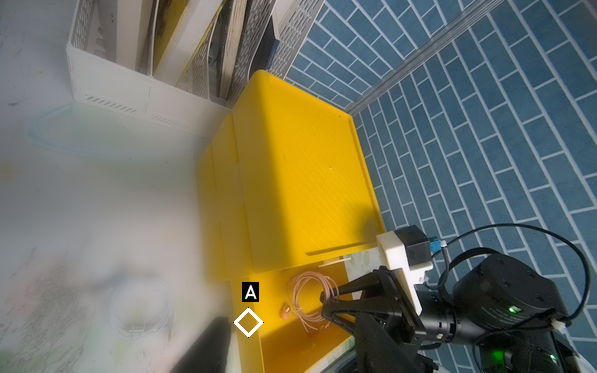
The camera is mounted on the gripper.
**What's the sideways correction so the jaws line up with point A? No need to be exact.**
left by 5 centimetres

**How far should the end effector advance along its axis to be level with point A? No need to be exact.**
approximately 10 centimetres

